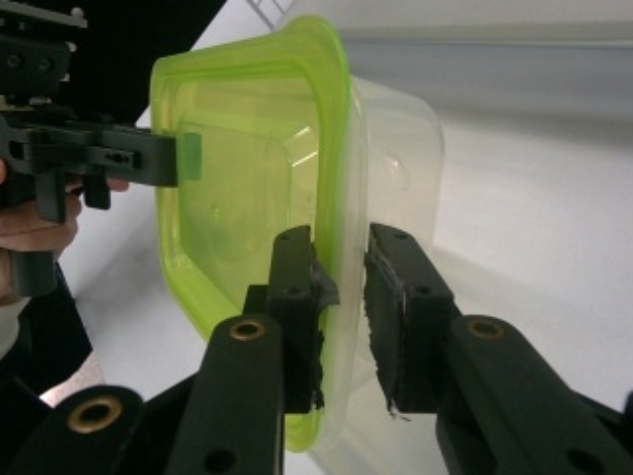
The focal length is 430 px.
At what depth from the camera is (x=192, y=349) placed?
0.255 meters

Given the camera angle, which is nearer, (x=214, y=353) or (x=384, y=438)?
(x=214, y=353)

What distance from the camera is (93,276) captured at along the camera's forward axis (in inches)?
14.70

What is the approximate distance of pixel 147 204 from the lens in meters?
0.378

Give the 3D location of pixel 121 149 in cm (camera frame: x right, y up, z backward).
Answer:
(-9.6, 4.3, -20.7)

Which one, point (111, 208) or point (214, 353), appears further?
point (111, 208)

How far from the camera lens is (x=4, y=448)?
37.4cm

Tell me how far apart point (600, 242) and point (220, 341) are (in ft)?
0.479

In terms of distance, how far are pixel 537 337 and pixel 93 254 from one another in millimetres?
374

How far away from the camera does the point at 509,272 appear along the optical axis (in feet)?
0.554

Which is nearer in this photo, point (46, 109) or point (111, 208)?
point (46, 109)

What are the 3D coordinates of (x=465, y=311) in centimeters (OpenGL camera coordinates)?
(5.9, -2.9, -17.2)

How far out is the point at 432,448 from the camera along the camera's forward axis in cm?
15.5

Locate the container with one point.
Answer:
(244, 179)

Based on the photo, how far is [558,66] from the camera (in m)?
0.197

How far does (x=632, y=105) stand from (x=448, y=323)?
0.153 m

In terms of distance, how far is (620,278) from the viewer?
14.6cm

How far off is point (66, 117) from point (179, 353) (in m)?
0.153
